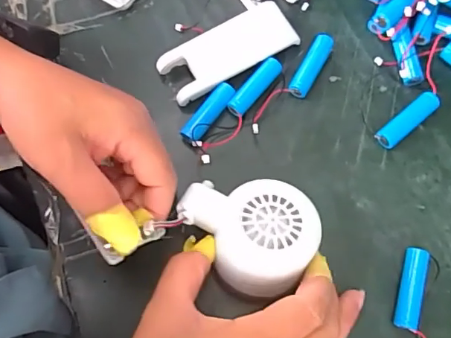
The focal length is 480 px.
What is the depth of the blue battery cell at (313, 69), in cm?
35.8
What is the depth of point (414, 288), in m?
0.301
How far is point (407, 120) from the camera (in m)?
0.339
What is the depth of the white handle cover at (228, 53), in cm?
35.9
